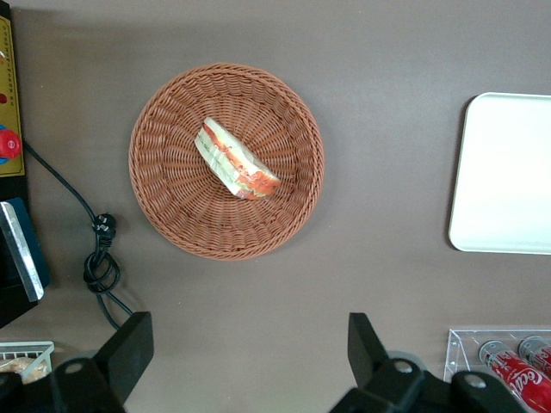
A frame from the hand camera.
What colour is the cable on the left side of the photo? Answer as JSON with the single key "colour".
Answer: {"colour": "black"}
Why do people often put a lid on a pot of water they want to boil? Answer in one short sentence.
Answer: The lid traps heat, so the water boils sooner.
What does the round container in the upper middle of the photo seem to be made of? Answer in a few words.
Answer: Woven wicker or rattan
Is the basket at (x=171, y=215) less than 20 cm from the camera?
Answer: no
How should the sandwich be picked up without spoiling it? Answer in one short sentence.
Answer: Grip it gently so the bread isn't crushed and the filling stays in.
